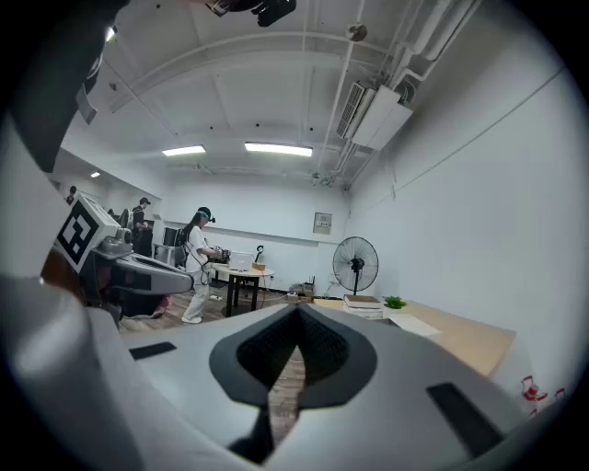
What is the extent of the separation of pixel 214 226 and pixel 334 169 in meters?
3.22

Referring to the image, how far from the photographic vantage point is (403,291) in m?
1.31

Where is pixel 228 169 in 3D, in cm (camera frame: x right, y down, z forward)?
(-177.8, -173.5, 318.3)

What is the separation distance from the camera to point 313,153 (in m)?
2.60

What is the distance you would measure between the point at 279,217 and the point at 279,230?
0.31 metres

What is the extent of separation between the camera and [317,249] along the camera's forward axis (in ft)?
10.85

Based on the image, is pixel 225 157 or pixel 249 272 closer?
pixel 249 272

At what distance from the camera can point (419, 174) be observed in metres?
1.20

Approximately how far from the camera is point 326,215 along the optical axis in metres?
3.35

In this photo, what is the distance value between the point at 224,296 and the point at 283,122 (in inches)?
131.32

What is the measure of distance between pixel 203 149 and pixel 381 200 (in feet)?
10.55

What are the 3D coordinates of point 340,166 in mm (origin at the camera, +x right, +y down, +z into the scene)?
(883, -1462, 2669)

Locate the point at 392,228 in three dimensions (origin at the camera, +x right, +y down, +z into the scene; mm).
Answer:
(1284, -114, 1681)

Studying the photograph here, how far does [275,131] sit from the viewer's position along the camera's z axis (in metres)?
2.21

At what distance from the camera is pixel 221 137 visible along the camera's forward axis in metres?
2.34

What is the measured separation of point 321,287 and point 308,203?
80.67 inches

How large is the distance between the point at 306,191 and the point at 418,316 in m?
3.25

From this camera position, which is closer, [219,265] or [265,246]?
[219,265]

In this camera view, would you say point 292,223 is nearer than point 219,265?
No

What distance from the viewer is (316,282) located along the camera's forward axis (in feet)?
10.50

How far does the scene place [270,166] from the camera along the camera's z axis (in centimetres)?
309.0
